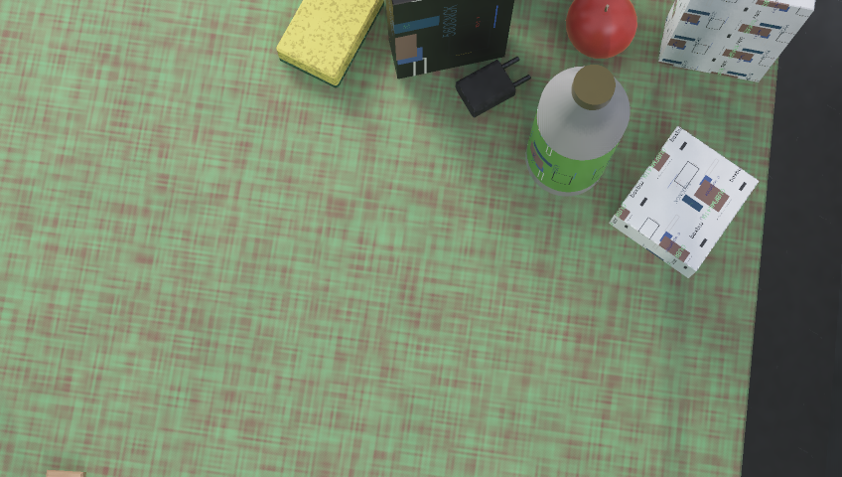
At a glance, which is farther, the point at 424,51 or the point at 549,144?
the point at 424,51

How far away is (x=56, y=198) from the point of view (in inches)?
43.52

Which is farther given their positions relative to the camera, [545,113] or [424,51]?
[424,51]

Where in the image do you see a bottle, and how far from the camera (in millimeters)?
[576,129], 956 millimeters

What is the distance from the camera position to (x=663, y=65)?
1.13 metres

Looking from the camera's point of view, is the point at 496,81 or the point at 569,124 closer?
the point at 569,124

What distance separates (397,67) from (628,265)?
0.26m

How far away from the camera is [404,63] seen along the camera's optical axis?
108.9 centimetres

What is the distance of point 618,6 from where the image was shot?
108.2 cm

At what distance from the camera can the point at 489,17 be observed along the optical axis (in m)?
1.03

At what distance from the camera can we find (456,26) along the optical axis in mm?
1032

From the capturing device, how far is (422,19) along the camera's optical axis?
1.00 meters

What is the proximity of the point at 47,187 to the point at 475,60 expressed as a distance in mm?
381

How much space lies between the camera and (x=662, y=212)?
1.07 m

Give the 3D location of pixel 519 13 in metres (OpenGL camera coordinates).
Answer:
(0.086, 0.196, -1.138)

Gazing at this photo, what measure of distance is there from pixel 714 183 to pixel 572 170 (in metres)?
0.13

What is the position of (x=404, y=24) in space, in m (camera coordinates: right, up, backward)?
(-0.013, 0.165, -1.003)

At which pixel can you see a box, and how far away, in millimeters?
[683, 202], 1068 millimeters

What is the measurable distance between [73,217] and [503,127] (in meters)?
0.37
